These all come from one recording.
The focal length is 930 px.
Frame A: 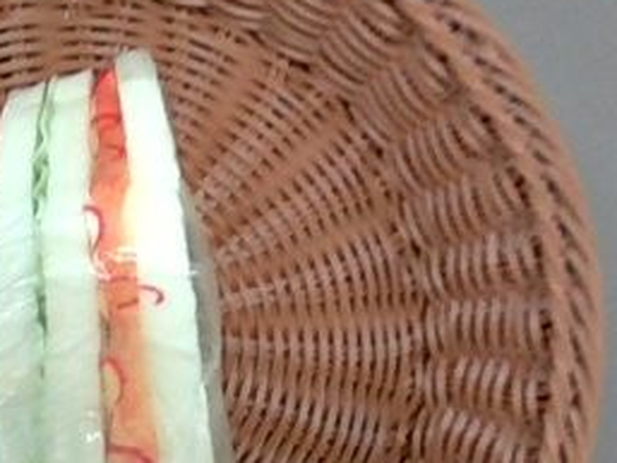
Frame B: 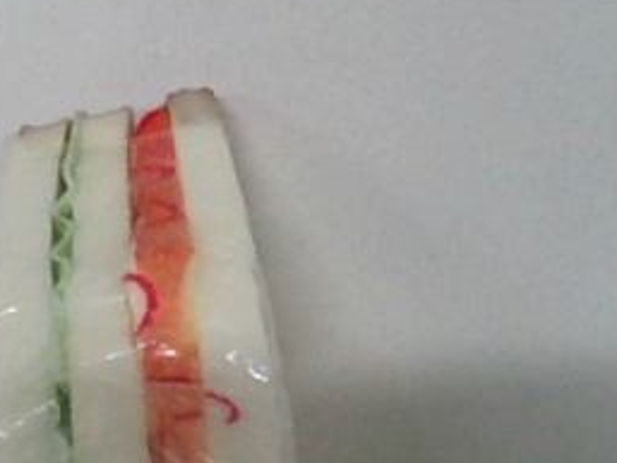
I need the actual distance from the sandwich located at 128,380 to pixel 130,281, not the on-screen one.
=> 18 millimeters
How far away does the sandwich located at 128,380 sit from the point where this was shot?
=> 144 millimeters
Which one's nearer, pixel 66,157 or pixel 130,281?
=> Pixel 130,281
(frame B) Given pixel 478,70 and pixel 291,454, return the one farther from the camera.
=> Pixel 478,70
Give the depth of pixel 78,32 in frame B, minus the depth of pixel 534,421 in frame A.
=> -61 millimeters
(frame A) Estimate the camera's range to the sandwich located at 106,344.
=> 199 millimeters
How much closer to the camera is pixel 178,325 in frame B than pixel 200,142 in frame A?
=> 134 millimeters
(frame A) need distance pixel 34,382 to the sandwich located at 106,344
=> 18 millimeters
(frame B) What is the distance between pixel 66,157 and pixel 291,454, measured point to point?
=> 76 millimeters
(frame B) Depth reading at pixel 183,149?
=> 182 millimeters
